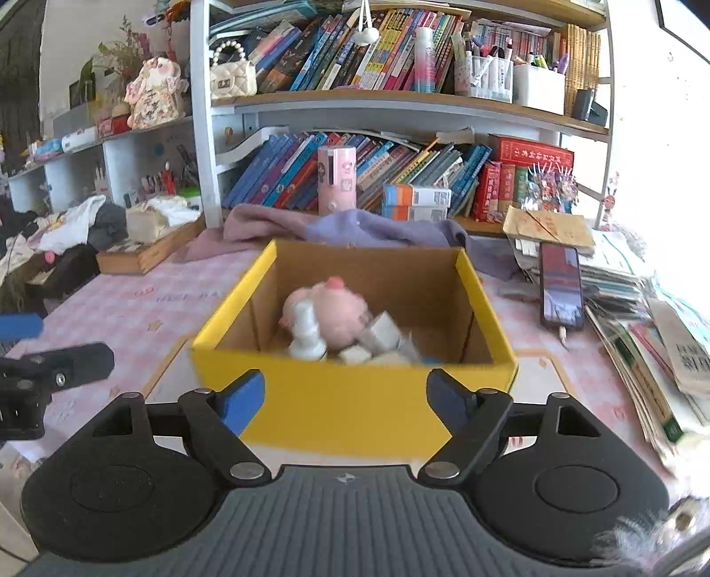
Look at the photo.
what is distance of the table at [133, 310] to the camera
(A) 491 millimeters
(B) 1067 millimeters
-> (A)
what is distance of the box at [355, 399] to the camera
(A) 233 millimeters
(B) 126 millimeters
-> (A)
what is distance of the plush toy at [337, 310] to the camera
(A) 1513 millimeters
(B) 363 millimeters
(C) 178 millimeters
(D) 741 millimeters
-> (B)
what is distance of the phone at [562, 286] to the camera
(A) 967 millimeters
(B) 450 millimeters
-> (B)
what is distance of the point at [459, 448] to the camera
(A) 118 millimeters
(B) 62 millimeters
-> (B)
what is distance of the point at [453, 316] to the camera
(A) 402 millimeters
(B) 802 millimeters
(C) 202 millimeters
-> (A)
